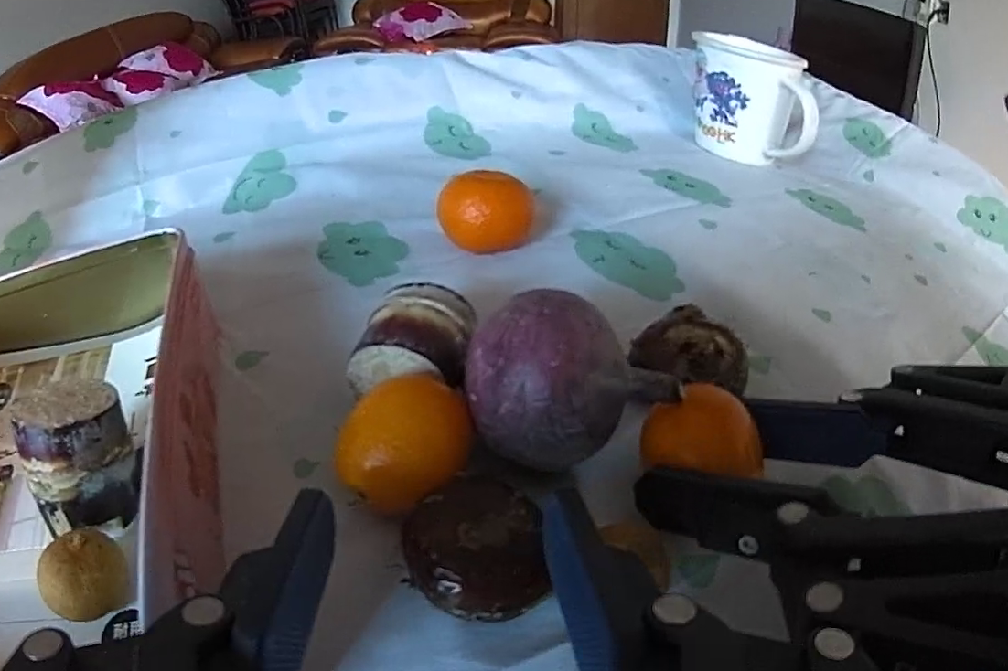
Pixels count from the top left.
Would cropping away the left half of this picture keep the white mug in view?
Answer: yes
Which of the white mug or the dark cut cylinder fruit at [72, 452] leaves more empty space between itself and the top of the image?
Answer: the dark cut cylinder fruit
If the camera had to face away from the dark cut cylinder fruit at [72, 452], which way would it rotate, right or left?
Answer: right
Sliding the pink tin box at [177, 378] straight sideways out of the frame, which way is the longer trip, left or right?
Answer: right
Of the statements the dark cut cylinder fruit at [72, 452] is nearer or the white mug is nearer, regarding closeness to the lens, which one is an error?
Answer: the white mug is nearer
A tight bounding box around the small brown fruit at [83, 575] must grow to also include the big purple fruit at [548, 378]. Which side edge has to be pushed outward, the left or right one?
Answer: right
